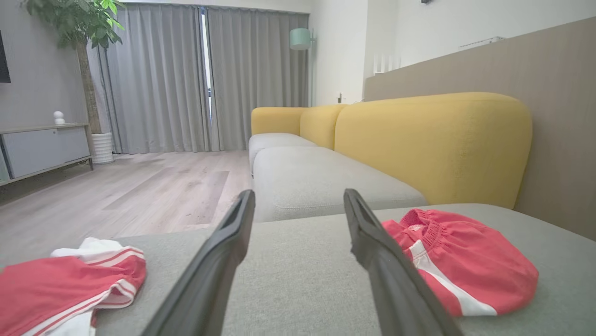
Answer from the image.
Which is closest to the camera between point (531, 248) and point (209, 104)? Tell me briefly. Of point (531, 248) and point (209, 104), nearest the camera position is point (531, 248).
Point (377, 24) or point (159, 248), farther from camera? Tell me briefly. Between point (377, 24) and point (159, 248), the greater distance from the camera belongs to point (377, 24).
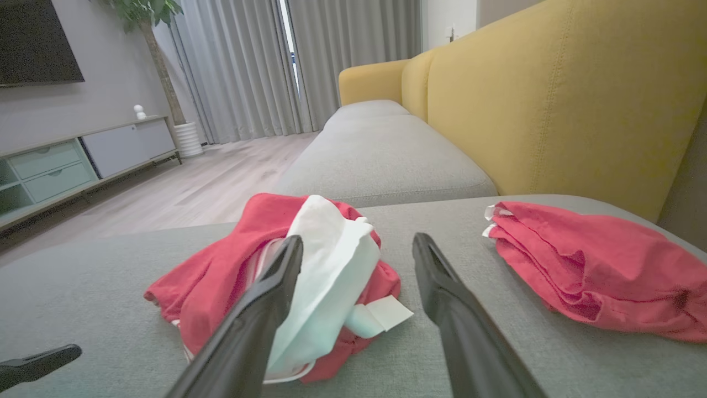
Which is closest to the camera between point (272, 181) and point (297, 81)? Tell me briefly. Of point (272, 181) and point (297, 81), nearest the camera position is point (272, 181).
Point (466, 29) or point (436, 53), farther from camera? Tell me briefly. Between point (466, 29) and point (436, 53), the greater distance from the camera belongs to point (466, 29).
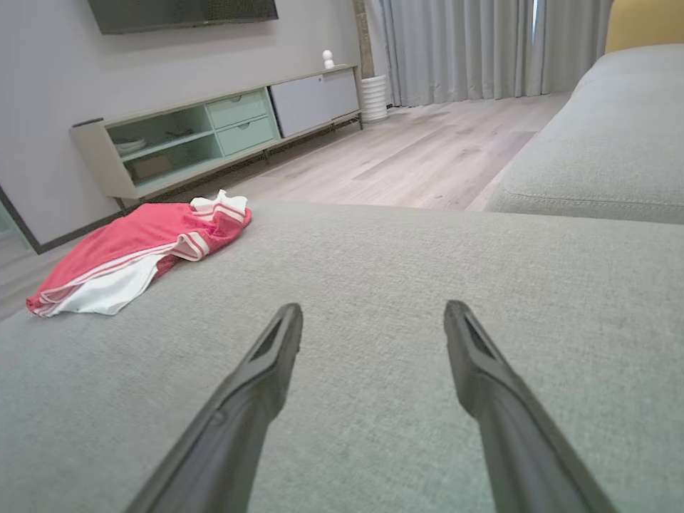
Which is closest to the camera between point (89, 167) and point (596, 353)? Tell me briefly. Of point (89, 167) and point (596, 353), nearest the camera position is point (596, 353).
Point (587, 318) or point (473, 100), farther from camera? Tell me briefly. Between point (587, 318) and point (473, 100), the greater distance from the camera belongs to point (473, 100).
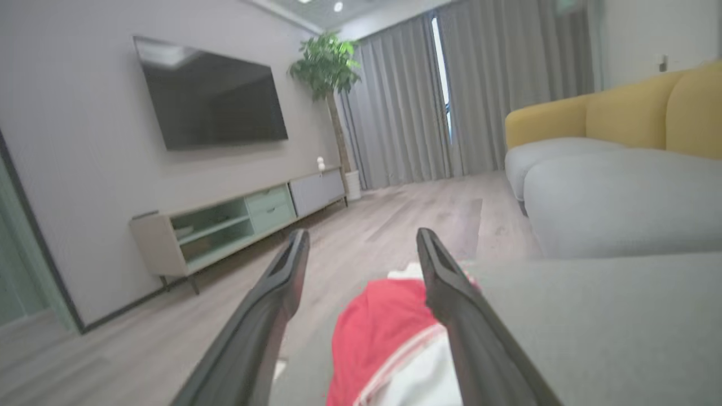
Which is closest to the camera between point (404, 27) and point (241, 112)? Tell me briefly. Of point (404, 27) and point (241, 112), nearest the camera position is point (241, 112).
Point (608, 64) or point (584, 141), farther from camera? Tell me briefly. Between point (608, 64) and point (584, 141), the greater distance from the camera belongs to point (608, 64).
